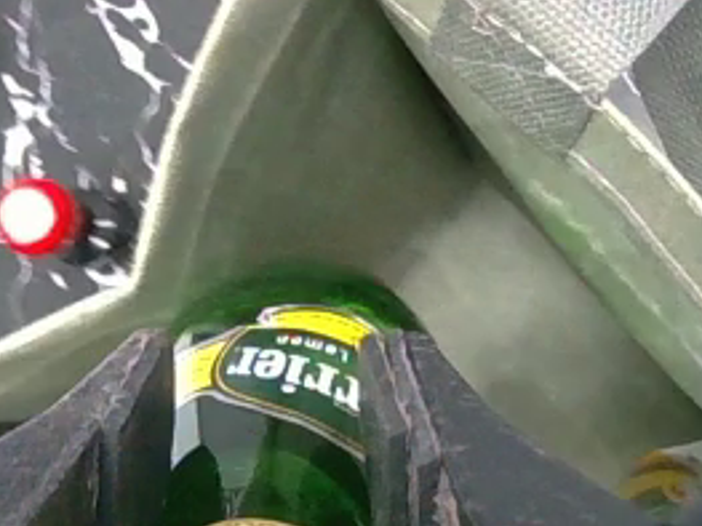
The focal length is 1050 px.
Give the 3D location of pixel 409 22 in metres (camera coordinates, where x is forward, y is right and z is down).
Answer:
(0.225, 0.013, -0.052)

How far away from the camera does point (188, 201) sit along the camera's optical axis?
234mm

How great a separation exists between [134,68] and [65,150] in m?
0.057

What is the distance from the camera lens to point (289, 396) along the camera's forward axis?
0.460 ft

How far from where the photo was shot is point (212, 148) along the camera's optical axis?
229 mm

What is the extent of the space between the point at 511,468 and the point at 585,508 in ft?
0.045

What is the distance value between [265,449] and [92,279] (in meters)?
0.429

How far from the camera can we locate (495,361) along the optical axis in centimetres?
48.9

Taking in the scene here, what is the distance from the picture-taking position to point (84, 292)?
543mm

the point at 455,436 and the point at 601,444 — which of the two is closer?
the point at 455,436

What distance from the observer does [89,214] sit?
50.8cm

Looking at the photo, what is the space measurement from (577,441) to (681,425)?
4.6 centimetres

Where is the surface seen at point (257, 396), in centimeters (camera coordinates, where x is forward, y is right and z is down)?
(14.0, -1.2, 1.8)

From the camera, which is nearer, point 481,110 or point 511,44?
point 511,44

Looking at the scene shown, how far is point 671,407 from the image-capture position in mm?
471

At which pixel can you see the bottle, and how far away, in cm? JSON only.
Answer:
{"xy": [273, 372], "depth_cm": 14.6}

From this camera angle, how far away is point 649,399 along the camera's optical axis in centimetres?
47.3

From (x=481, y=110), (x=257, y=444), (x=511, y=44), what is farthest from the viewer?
(x=481, y=110)
